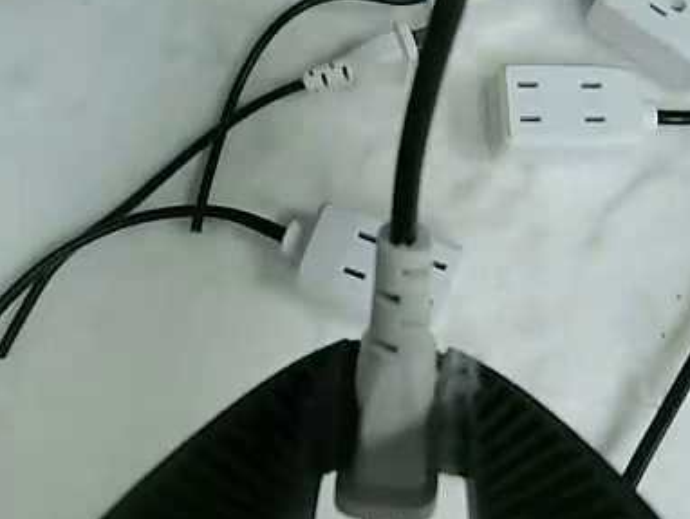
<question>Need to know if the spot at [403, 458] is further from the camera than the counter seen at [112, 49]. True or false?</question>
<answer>false</answer>
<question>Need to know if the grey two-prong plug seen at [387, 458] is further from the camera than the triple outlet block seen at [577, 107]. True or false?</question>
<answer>false</answer>
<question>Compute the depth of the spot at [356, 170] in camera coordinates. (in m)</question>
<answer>about 0.276 m</answer>
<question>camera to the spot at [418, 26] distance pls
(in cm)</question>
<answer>about 29.0 cm</answer>
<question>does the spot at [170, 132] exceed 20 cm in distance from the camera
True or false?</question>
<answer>true</answer>
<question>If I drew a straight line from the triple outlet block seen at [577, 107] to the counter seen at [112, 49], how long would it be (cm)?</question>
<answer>about 15.9 cm</answer>
